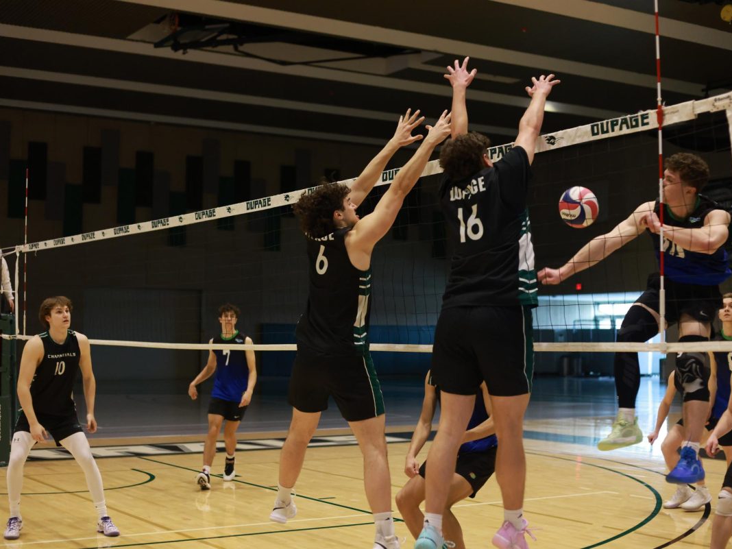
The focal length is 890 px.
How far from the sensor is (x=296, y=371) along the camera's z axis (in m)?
4.56

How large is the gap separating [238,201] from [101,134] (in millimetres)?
3669

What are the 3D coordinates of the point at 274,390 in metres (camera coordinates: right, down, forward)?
(-2.21, 2.79, 21.57)

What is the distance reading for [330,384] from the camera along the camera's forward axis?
445cm

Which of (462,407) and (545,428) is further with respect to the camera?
(545,428)

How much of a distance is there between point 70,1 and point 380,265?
1064cm

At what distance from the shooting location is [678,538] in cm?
611

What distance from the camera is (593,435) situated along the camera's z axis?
12.5 m

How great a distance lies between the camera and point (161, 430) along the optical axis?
509 inches

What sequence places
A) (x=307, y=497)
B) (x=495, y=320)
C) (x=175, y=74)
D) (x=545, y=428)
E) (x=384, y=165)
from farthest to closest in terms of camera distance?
(x=175, y=74) > (x=545, y=428) > (x=307, y=497) > (x=384, y=165) > (x=495, y=320)

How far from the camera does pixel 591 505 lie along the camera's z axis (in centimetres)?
745

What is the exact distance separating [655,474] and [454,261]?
6.07 metres

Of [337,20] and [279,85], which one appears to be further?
[279,85]

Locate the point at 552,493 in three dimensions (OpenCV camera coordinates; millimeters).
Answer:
(1681, 1974, 8044)

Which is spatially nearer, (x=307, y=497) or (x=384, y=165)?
(x=384, y=165)

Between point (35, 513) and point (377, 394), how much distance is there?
154 inches

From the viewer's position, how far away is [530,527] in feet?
21.0

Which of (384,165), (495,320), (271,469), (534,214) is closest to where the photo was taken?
(495,320)

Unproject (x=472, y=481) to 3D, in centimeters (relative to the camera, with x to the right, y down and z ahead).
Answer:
(54, 104, 450)

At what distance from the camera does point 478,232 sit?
3.94m

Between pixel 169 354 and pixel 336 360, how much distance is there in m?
20.4

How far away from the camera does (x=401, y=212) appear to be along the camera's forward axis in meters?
16.9

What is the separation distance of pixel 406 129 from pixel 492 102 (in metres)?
15.5
